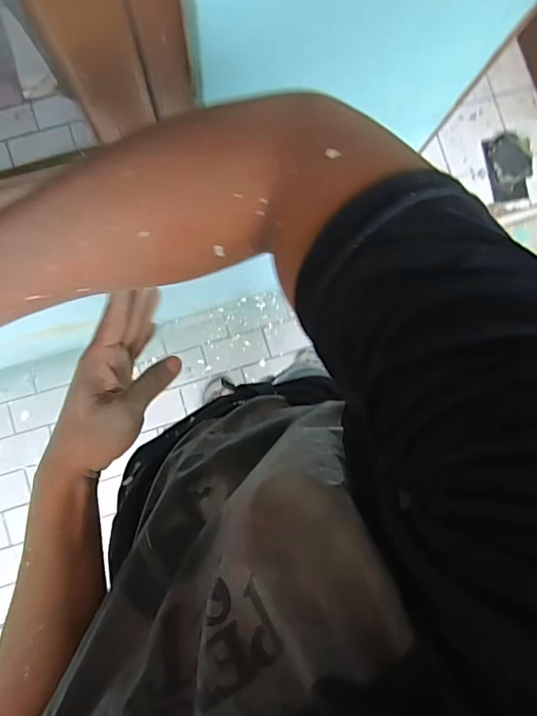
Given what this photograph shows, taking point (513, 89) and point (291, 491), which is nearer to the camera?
point (291, 491)

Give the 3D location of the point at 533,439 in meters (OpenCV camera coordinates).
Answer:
(0.079, 0.024, 0.145)

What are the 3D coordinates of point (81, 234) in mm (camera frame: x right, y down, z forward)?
(-98, -65, 246)

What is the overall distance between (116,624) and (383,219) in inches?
10.19

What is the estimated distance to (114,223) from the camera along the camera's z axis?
0.789 ft

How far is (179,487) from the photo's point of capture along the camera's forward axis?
0.353 meters

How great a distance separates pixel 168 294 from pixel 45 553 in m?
1.169

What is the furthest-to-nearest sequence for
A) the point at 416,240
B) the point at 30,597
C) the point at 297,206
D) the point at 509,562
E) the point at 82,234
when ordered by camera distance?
the point at 30,597 > the point at 82,234 > the point at 297,206 > the point at 416,240 > the point at 509,562

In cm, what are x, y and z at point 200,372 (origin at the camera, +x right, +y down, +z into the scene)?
(-21.2, 4.2, 148.5)

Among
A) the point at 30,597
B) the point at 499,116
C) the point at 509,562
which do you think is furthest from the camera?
the point at 499,116

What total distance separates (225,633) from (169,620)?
58 millimetres

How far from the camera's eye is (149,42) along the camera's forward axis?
15.12 inches

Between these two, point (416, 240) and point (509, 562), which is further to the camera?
point (416, 240)

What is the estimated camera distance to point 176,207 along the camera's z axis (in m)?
0.234

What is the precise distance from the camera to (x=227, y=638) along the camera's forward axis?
0.650 ft

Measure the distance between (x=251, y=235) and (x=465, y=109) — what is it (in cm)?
150.9

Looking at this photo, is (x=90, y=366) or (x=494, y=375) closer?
(x=494, y=375)

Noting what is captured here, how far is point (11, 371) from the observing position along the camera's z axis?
139.1cm

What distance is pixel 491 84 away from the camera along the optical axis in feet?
4.686

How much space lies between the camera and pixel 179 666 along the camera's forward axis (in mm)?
221

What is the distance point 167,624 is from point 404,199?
0.231 meters

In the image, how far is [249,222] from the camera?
232mm

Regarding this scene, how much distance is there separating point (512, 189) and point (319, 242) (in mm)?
1459
